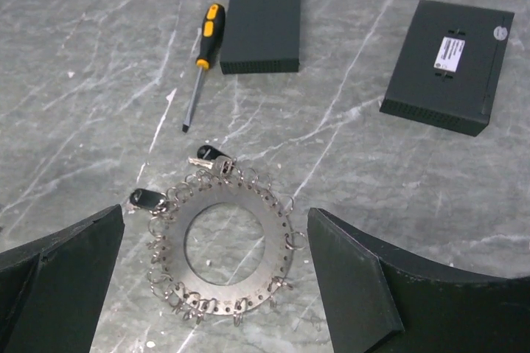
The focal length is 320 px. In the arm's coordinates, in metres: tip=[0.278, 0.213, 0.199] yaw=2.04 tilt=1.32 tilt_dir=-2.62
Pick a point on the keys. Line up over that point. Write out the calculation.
Keys: pixel (225, 166)
Going straight down, the gripper lands at: (262, 275)
Gap right in the image: about -0.037 m
Gap up in the image: about 0.122 m
Image right, in the arm's axes = (cos(yaw), sin(yaw)) = (cos(2.04), sin(2.04)) = (-0.452, 0.892)
Image up, in the arm's axes = (-sin(yaw), cos(yaw)) = (-0.892, -0.452)
Move = gap right * image right + gap up * image up = -0.037 * (-0.452, 0.892) + 0.122 * (-0.892, -0.452) = (-0.092, -0.088) m
Goal = tip + move = (0.278, 0.213) + (-0.092, -0.088) = (0.186, 0.125) m
Length of the move = sqrt((-0.092)^2 + (-0.088)^2) = 0.127 m
Lined up before the move (within 0.02 m)? 0.127 >= 0.02, so no
